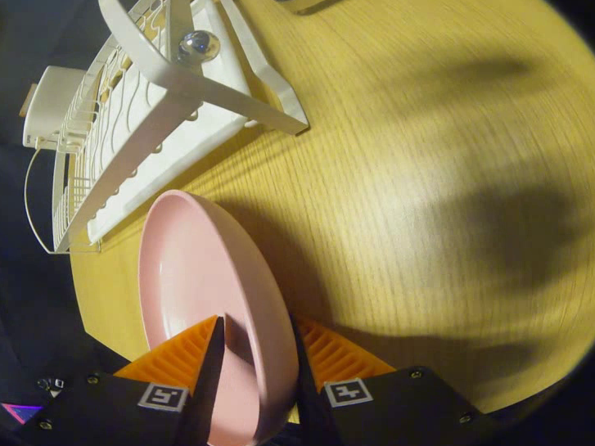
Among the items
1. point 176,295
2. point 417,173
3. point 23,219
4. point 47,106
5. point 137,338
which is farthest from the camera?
point 23,219

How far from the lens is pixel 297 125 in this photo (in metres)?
0.127

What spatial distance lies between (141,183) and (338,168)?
0.682ft

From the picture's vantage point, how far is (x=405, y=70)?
103 millimetres

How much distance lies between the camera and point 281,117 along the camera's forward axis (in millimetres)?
116

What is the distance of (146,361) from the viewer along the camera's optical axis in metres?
0.084

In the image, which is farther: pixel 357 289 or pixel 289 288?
pixel 289 288

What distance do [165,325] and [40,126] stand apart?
493mm

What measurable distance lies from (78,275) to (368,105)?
676mm

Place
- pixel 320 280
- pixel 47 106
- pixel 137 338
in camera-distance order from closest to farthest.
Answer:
1. pixel 320 280
2. pixel 137 338
3. pixel 47 106

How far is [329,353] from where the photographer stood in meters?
0.099

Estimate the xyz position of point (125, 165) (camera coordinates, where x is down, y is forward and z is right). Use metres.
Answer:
(-0.034, 0.114, -0.087)

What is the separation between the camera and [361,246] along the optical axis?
0.387ft

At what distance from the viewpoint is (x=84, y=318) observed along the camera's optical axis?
0.465 meters

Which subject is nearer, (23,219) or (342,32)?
(342,32)

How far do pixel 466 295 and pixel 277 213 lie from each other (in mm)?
105

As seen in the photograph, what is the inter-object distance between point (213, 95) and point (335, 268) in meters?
0.100

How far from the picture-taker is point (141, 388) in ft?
0.195

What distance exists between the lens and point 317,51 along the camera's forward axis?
129 millimetres

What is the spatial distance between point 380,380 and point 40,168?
1.082 m

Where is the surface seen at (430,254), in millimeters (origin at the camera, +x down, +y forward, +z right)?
(15, 100, 55)

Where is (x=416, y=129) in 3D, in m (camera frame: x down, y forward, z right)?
(-0.045, 0.104, 0.054)

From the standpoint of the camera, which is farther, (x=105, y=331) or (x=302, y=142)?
(x=105, y=331)
